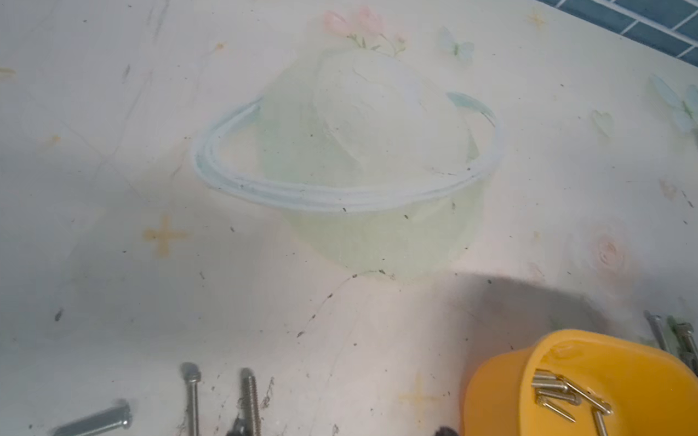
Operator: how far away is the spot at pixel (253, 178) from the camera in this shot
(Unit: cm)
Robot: Approx. 24.6 cm.
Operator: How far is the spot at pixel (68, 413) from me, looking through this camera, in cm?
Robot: Approx. 17.2 cm.
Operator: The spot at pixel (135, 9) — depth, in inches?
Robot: Approx. 10.1 in.
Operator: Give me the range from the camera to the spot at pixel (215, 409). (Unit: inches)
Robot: Approx. 7.7 in.
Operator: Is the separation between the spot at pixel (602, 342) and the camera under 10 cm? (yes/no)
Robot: No.
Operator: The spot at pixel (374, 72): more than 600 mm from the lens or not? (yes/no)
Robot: No.
